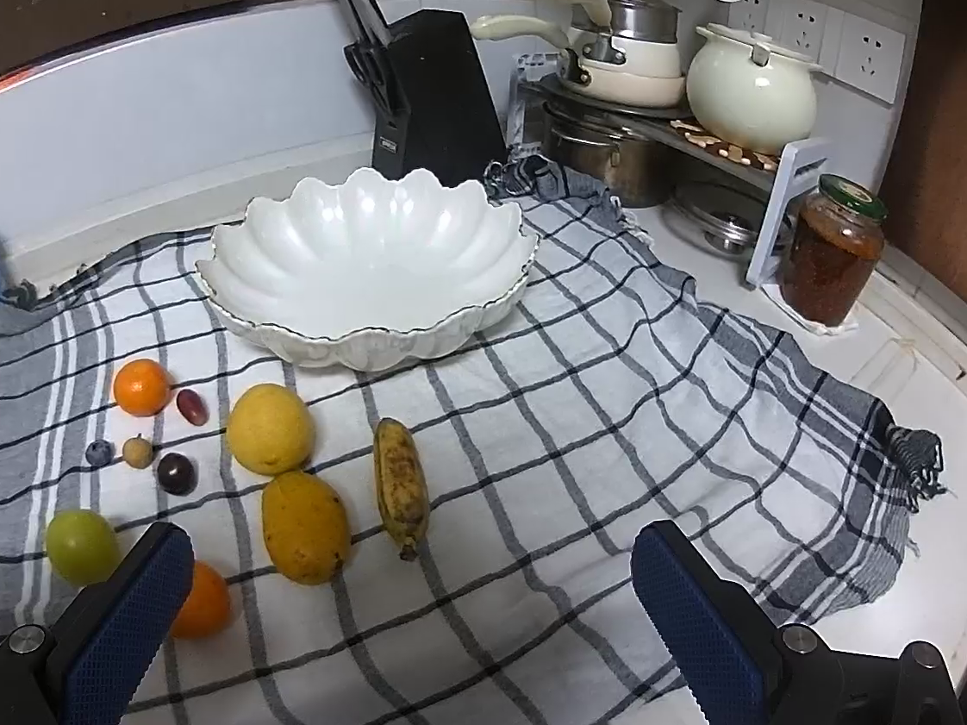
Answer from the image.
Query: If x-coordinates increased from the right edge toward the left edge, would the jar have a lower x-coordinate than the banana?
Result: yes
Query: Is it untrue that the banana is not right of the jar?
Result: no
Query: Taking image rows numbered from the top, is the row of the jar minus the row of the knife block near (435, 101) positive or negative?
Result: positive
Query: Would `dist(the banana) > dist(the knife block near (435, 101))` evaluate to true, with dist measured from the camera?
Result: no
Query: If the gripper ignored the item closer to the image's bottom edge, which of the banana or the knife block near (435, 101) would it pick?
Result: the knife block
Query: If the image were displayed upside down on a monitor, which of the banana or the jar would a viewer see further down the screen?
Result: the jar
